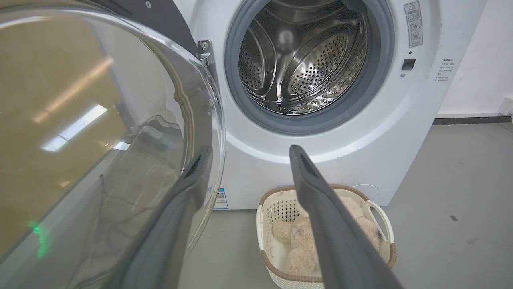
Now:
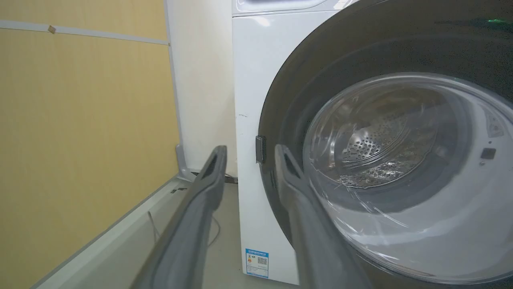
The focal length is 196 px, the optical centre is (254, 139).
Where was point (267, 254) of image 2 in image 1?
[222, 189]
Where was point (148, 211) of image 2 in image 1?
[100, 174]
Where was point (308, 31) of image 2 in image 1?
out of view
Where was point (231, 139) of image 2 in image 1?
hidden
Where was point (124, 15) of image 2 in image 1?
out of view
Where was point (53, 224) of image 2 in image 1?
out of view
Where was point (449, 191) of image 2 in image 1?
[374, 105]
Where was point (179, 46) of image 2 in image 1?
out of view
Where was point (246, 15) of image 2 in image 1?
out of view
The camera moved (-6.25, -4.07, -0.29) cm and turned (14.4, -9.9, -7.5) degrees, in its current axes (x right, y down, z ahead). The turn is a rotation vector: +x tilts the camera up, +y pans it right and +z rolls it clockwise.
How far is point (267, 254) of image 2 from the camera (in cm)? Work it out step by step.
In image 1: (222, 189)
Lens distortion: small
Without the rotation = (222, 189) rotated by (-14.4, 9.9, 7.5) degrees = (245, 242)
Shift in x = 245 - 267 = -22 px
Pixels from centre = 245 - 254 = -9 px
Depth = (focal length * move right - pixels from centre * move ahead) / shift = (196 * (-6.25) - (-9) * (-0.29)) / (-22) = (-1225 - 2.61) / (-22) = -1227.61 / (-22) = 55.8 cm
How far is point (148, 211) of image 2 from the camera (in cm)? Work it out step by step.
In image 1: (100, 174)
Lens distortion: small
Without the rotation = (100, 174) rotated by (-14.4, 9.9, 7.5) degrees = (135, 203)
Shift in x = 135 - 148 = -13 px
Pixels from centre = 135 - 254 = -119 px
Depth = (focal length * move right - pixels from centre * move ahead) / shift = (196 * (-6.25) - (-119) * (-0.29)) / (-13) = (-1225 - 34.51) / (-13) = -1259.51 / (-13) = 96.9 cm
